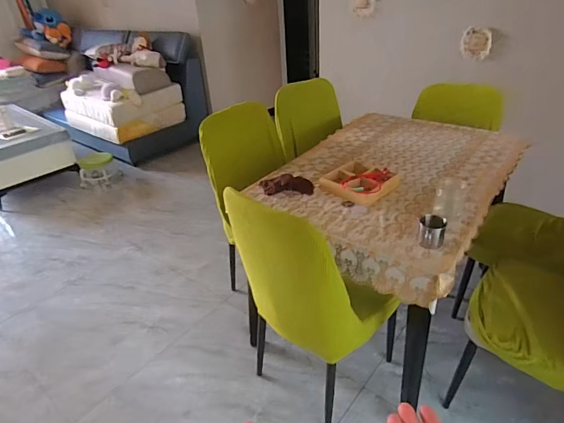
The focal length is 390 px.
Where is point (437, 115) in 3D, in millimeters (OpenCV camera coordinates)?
(789, -486, 1963)

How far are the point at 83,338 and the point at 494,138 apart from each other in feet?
7.017

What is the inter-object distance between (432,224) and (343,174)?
44.6 centimetres

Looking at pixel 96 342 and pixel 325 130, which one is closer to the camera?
pixel 96 342

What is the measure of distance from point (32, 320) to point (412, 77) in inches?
106.29

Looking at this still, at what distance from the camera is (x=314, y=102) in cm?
214.2

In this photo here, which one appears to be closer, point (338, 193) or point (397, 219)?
point (397, 219)

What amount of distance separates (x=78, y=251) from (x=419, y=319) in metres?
2.156

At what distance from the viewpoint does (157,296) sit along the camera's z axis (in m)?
2.068

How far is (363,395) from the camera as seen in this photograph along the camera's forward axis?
5.159ft

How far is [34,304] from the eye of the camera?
2061 mm

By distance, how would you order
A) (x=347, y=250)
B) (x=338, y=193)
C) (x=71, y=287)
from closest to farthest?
(x=347, y=250) → (x=338, y=193) → (x=71, y=287)

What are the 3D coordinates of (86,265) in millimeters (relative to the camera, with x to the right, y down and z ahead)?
(-1164, 324, 2335)

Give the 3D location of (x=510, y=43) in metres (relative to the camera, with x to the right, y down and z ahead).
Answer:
(1.304, -0.962, 2.210)

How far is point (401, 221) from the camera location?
121.3 cm

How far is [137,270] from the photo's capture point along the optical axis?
89.45 inches

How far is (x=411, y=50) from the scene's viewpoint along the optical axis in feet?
8.468

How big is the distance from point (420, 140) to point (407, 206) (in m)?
0.630

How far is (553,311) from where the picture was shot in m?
1.306

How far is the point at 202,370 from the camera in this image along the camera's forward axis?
167.1 centimetres

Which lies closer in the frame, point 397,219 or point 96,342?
point 397,219

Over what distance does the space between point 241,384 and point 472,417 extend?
901mm

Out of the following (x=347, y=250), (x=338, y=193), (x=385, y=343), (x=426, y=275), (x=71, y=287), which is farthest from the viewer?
(x=71, y=287)
